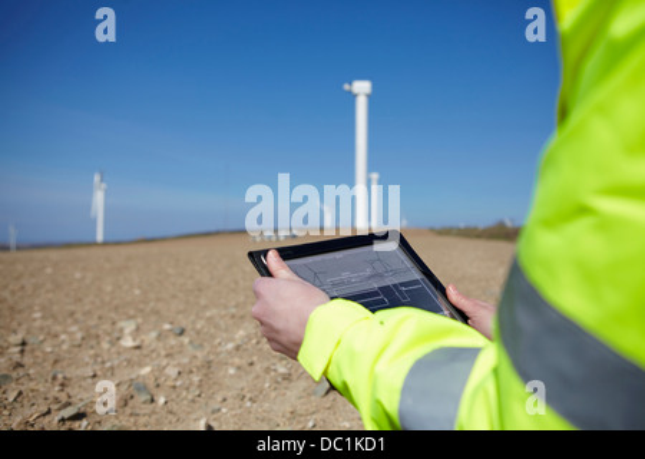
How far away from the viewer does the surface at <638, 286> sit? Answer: 638 mm
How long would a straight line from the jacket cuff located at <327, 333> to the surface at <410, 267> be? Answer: 463 mm
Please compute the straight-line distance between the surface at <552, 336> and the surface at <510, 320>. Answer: 47 mm
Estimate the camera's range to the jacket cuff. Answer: 880 mm
